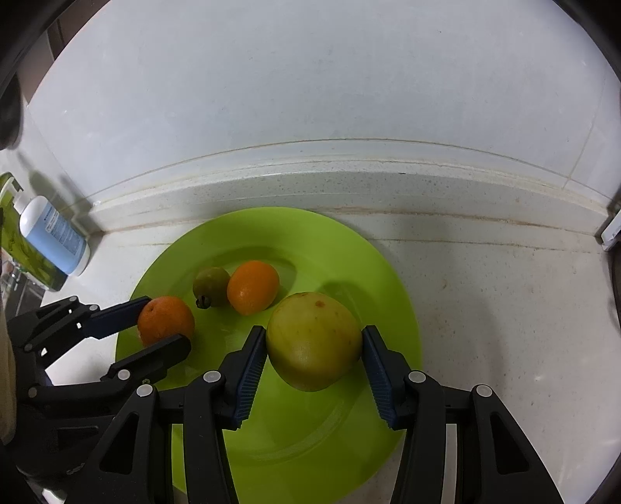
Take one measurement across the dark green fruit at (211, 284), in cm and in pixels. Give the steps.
Actual size ≈ 2.7 cm
Edge pixels: (211, 266), (211, 306)
Apparent size = 306 - 266 = 40 px
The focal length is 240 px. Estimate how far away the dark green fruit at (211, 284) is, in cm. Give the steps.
Distance from the camera = focal length * actual size / apparent size = 240 * 2.7 / 40 = 16.2 cm
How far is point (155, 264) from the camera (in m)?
0.17
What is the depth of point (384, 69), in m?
0.11
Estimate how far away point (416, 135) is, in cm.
14.6
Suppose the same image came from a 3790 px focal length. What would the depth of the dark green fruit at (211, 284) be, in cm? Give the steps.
Distance from the camera = focal length * actual size / apparent size = 3790 * 2.7 / 40 = 255.8 cm
